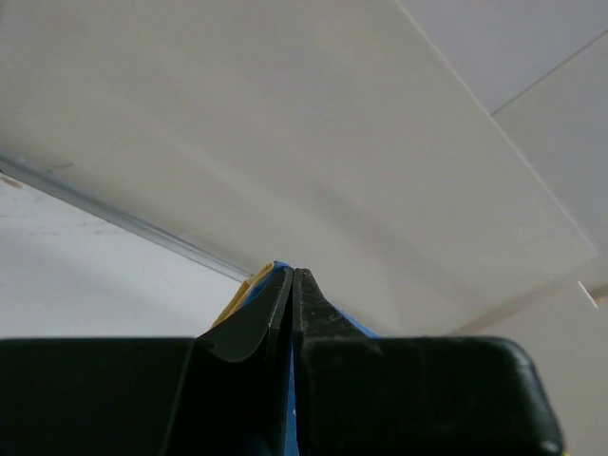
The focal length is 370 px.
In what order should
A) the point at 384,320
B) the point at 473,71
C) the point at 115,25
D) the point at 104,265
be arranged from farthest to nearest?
1. the point at 384,320
2. the point at 104,265
3. the point at 473,71
4. the point at 115,25

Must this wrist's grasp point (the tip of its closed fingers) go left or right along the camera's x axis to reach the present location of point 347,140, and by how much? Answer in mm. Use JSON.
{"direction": "right", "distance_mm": 72}

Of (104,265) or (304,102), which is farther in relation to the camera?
(104,265)

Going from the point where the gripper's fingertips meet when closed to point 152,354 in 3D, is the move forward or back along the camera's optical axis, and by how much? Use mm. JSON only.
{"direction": "back", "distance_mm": 117}

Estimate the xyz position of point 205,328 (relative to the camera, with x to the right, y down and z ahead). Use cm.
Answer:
(-18.4, 17.3, 67.7)

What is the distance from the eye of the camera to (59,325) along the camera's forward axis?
517 millimetres

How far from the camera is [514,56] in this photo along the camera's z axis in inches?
20.95

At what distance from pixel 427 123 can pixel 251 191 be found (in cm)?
31.9

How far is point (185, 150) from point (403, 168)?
0.369 metres

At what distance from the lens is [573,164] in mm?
668

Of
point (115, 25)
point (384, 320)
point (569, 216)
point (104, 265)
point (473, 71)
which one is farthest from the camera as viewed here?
point (384, 320)

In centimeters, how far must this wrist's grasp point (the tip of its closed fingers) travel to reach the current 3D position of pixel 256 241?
62.3

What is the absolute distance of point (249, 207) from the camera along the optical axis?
2.292ft

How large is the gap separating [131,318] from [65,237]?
0.167 meters

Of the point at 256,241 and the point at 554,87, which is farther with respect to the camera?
the point at 256,241

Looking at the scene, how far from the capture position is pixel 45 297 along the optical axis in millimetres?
524

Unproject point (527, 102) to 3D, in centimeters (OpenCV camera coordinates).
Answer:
(34.9, -20.7, 58.0)

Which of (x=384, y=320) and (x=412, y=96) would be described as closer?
(x=412, y=96)

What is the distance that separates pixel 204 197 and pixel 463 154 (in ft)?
1.512

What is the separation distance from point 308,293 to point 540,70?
0.617m

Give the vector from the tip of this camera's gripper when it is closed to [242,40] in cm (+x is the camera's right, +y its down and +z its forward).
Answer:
(-7.9, -27.2, 34.0)

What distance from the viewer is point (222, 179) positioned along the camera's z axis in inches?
25.58

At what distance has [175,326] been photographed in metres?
0.637

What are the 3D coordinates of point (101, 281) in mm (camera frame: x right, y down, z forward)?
(-329, 77, 591)

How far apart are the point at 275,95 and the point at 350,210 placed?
264 mm

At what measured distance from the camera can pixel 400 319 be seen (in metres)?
1.004

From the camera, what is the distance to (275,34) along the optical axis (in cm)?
48.7
